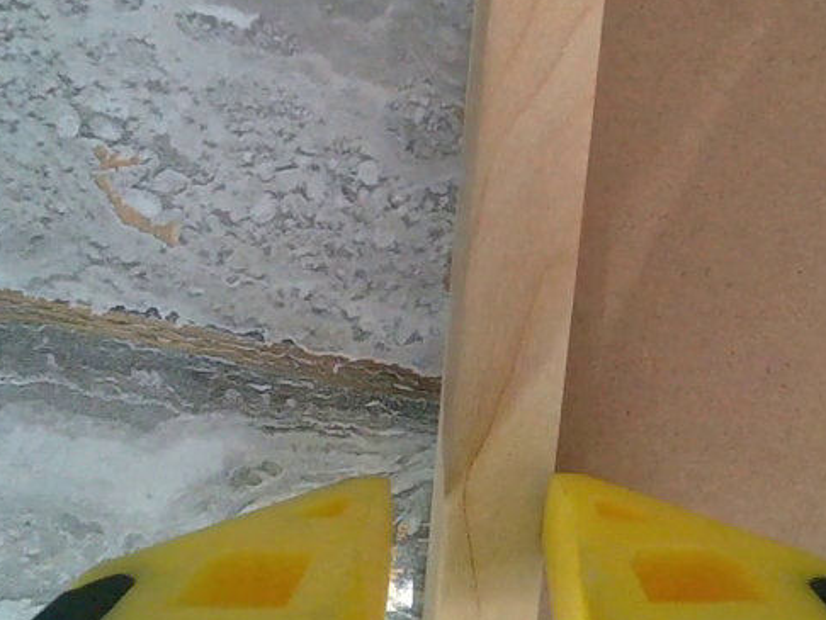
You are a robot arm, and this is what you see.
Q1. State the distance between the gripper fingertips and the plain brown matte backing board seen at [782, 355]. No need to be exact.
A1. I estimate 2 inches.

